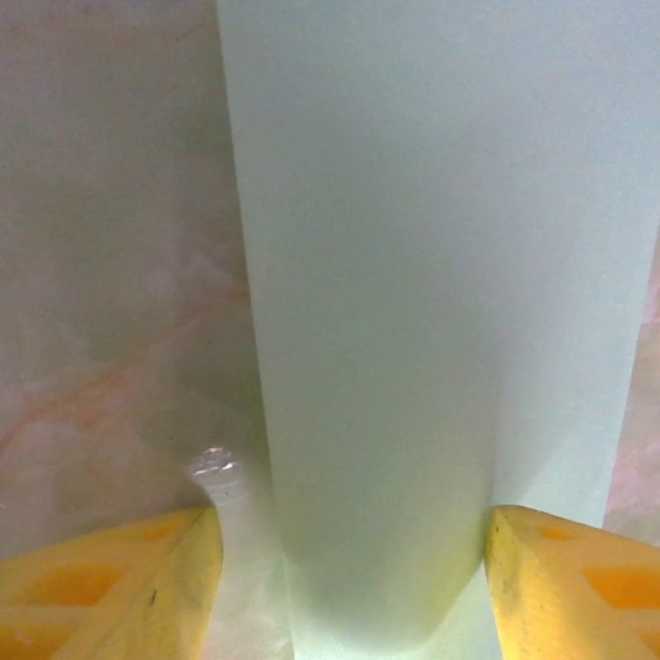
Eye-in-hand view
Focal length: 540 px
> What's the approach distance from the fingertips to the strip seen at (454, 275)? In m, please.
The strip seen at (454, 275) is 0.016 m ahead.
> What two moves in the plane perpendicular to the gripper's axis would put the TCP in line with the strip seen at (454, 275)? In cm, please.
It's 1.7 cm right and 3.6 cm up.
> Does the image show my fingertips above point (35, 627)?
Yes.
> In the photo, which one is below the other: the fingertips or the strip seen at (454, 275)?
The fingertips appear below the strip seen at (454, 275) in the photo.
